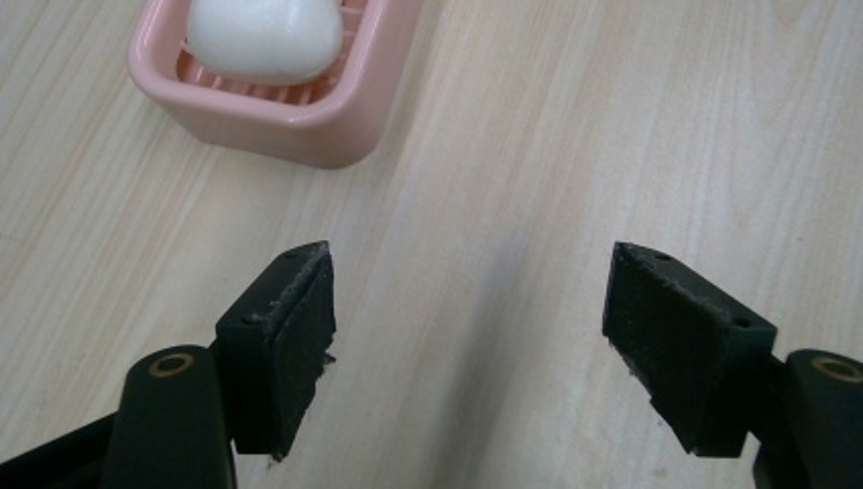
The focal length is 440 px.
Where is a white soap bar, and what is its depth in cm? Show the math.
Position in the image: (261, 41)
Endpoints: (188, 42), (340, 42)
Size in pixels = 340 - 188 = 152 px
Real size ≈ 4.9 cm
Depth = focal length × real size / size in pixels = 440 × 4.9 / 152 = 14.2 cm
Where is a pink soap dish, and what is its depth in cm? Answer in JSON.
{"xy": [312, 125], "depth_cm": 14.1}
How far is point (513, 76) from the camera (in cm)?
17.1
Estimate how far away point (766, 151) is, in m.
0.159
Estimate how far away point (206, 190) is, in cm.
17.1
